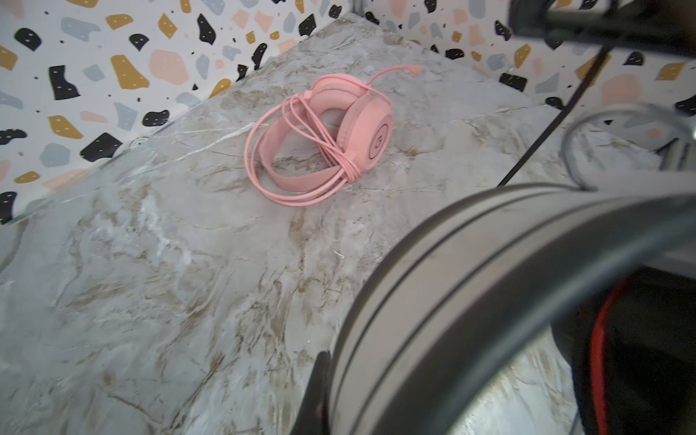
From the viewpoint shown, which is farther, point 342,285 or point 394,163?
point 394,163

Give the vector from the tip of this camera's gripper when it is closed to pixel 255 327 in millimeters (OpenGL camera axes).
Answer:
(-108, -63, -207)

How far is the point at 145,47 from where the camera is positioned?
39.8cm

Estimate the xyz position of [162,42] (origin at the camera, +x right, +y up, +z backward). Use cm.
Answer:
(-30.4, 29.5, -41.1)

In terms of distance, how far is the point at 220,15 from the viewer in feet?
1.478

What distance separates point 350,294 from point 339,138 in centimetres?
19.9

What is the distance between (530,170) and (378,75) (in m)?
0.333

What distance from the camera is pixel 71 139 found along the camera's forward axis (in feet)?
1.284

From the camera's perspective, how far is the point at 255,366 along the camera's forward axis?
28.3 centimetres

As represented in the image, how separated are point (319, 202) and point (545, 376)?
34.7 cm

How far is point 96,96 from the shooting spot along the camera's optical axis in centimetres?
38.6

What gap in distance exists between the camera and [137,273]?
330 millimetres

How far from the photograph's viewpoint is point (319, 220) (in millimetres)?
365

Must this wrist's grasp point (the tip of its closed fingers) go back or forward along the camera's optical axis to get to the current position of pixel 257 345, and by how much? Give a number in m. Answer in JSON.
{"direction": "forward", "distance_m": 0.198}

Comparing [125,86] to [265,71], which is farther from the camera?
[265,71]

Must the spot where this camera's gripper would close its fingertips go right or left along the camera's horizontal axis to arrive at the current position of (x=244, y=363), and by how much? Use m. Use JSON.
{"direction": "left", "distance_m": 0.114}

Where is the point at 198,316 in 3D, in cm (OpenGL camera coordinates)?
(-18.2, -10.3, -30.7)

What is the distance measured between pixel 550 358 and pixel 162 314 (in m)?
0.476

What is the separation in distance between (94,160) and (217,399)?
44.5 centimetres

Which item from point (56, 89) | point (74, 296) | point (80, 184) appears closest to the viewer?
point (74, 296)

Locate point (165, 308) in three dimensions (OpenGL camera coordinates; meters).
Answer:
(-0.228, -0.094, -0.311)

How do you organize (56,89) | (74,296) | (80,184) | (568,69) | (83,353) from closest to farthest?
1. (83,353)
2. (74,296)
3. (56,89)
4. (80,184)
5. (568,69)

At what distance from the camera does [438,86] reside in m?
0.498

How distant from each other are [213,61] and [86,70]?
19.4 centimetres

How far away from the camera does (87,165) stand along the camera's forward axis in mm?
423

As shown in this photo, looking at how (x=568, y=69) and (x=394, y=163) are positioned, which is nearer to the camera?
(x=394, y=163)

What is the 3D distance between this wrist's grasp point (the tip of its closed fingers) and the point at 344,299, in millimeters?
224
